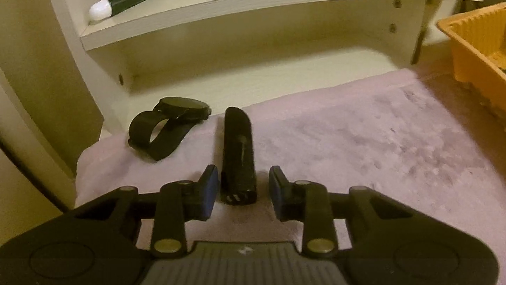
need width of the matte black case at (238, 155) About 0.8 inches.
So how far away from us is the plush towel at (374, 151) in this picture? I'd say 6.8 inches.
How far does the shelf at (251, 1) lie from the point of view of this shot? The depth is 6.9 inches.
Could you estimate how far the matte black case at (238, 155) is from the camera? It's roughly 6.5 inches from the lens.
